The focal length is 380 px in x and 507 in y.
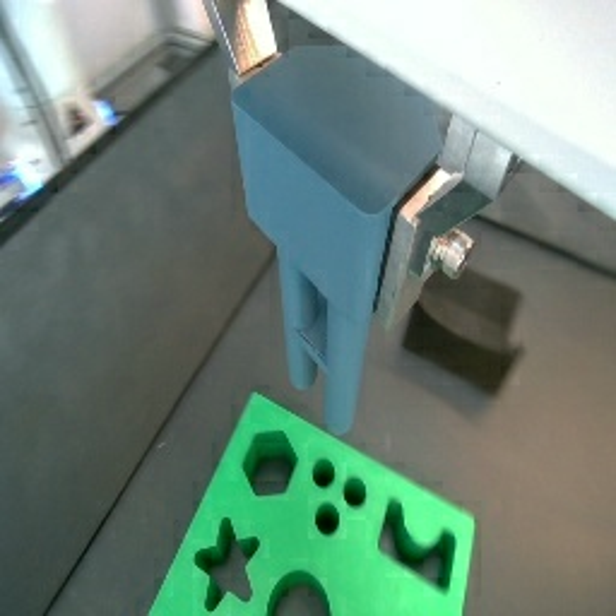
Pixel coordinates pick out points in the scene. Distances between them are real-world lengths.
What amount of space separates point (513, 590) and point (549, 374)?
0.671 ft

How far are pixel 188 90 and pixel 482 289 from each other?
0.43 m

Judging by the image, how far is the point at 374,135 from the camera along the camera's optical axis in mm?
132

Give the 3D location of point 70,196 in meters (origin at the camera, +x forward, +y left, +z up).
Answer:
(0.391, 0.241, 0.090)

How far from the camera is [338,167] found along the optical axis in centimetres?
12.7

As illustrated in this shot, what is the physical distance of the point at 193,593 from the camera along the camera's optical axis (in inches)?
12.33

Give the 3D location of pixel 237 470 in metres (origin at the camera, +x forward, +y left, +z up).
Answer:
(0.361, 0.061, -0.115)

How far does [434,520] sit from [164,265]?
35.3 centimetres

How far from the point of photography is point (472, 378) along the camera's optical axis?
0.45 metres

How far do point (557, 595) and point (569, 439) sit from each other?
13.0cm

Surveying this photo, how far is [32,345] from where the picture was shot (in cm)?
35.7

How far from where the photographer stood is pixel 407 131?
0.13 m

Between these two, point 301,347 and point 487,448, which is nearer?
point 301,347

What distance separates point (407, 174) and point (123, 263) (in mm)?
376

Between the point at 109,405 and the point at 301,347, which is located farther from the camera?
the point at 109,405

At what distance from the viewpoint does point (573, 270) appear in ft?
1.75

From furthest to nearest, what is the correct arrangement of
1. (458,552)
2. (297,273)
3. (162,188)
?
1. (162,188)
2. (458,552)
3. (297,273)

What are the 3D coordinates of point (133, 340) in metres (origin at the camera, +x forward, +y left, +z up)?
(0.418, 0.186, -0.025)

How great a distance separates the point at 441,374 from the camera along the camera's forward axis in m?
0.46

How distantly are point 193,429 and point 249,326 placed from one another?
12.3 centimetres

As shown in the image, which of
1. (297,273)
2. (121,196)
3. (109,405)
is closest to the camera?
(297,273)

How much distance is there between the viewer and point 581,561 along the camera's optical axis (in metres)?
0.36

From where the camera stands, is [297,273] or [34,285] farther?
[34,285]
